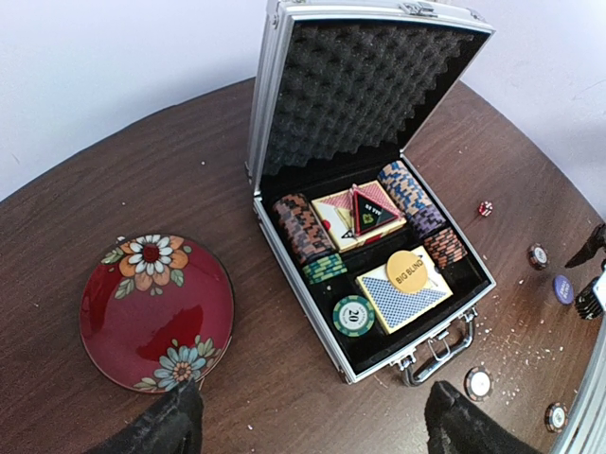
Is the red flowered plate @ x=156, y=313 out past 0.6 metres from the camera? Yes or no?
No
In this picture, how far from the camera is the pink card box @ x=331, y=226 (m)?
0.333 metres
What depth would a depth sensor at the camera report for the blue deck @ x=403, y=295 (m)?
0.305 metres
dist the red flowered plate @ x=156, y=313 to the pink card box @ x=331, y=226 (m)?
0.197 metres
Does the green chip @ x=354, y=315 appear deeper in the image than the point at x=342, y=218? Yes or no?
No
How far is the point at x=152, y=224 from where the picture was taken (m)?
0.325 metres
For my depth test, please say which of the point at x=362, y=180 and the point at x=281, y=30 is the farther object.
The point at x=362, y=180
